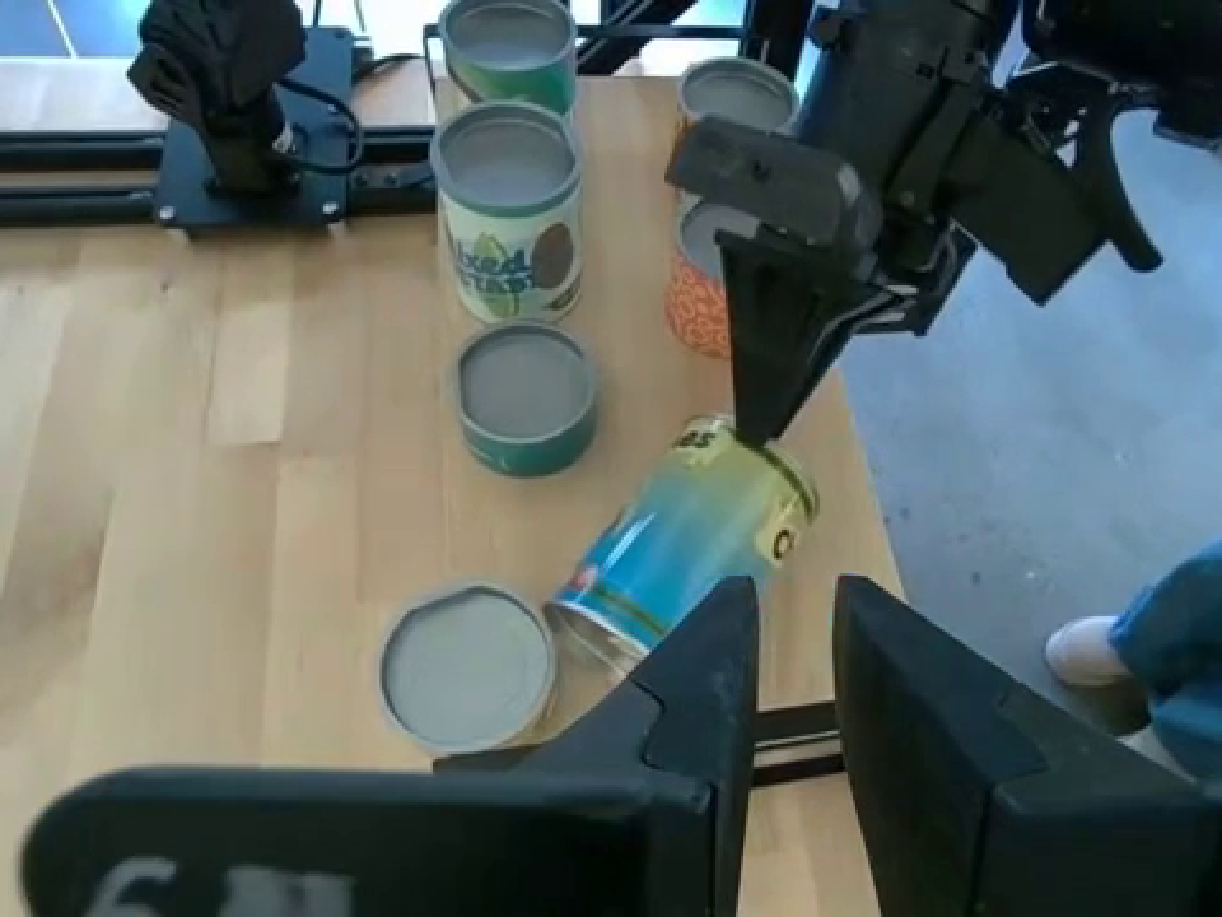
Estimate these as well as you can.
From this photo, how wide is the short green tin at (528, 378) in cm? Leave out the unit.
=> 5.9
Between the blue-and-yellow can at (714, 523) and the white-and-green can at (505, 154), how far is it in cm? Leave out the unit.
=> 18.8
